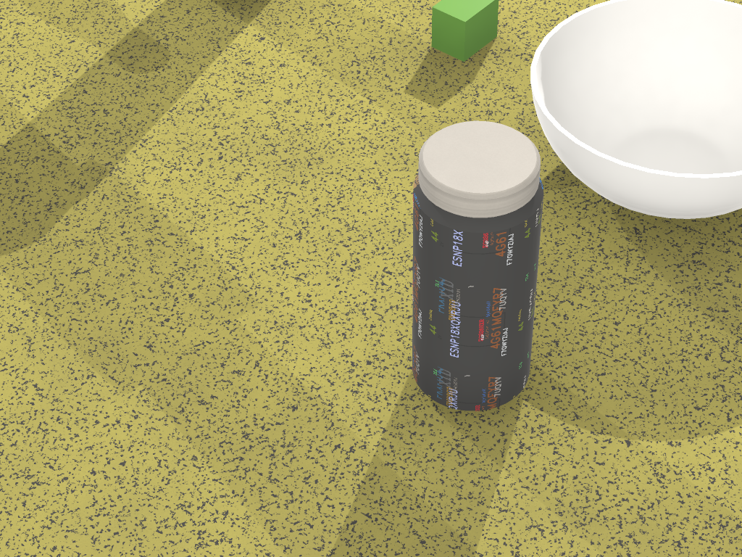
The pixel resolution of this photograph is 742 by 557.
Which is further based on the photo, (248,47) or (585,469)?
(248,47)

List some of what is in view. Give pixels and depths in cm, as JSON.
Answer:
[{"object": "bowl", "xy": [648, 103], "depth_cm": 100.1}]

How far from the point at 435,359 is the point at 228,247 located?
6.79 inches

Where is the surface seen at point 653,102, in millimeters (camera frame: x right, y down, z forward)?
(174, -108, 1001)

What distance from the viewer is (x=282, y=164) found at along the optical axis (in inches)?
38.57

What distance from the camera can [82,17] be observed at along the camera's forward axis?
109.4 cm

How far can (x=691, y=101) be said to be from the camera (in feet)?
3.277

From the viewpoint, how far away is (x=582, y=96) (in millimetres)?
986

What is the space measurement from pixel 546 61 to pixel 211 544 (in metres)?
0.361

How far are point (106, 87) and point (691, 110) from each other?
1.211 feet

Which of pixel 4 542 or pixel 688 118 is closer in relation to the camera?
pixel 4 542

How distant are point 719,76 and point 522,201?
0.304 m

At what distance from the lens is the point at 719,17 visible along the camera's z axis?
3.230 ft

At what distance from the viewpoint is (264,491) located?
0.798 m

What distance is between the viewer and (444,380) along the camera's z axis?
2.678 feet

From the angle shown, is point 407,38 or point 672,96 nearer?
point 672,96

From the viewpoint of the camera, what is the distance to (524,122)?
1.005 metres

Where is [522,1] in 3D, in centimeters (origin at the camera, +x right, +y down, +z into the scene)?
(10.3, -18.8, 110.1)
